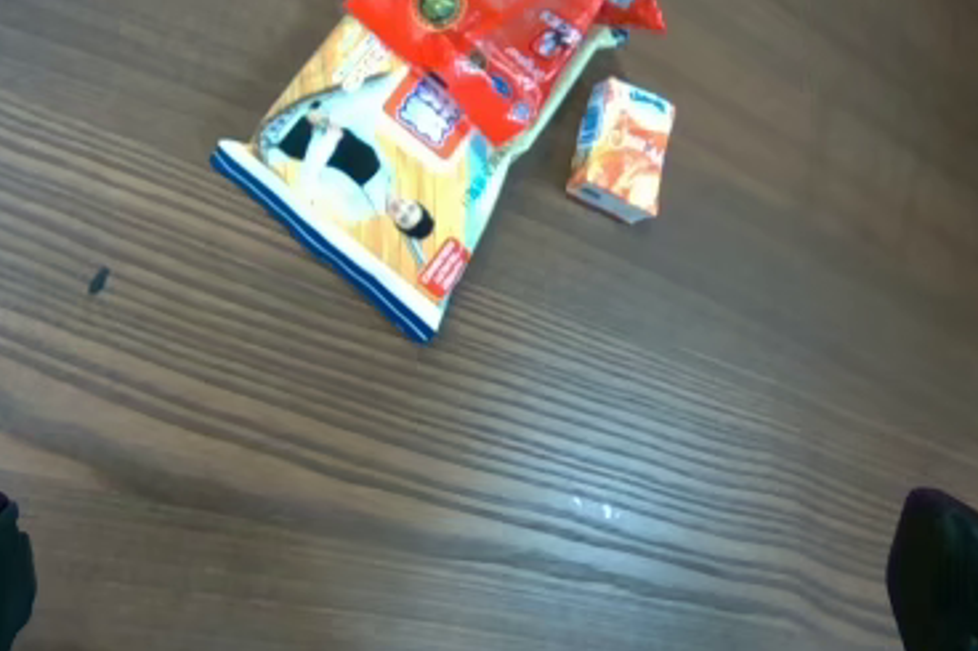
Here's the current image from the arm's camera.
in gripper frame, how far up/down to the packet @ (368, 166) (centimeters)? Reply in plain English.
It's 8.0 cm down in the gripper's frame.

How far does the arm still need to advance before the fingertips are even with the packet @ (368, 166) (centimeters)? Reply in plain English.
The packet @ (368, 166): 31.2 cm.

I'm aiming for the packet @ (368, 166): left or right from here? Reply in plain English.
Left, no doubt.

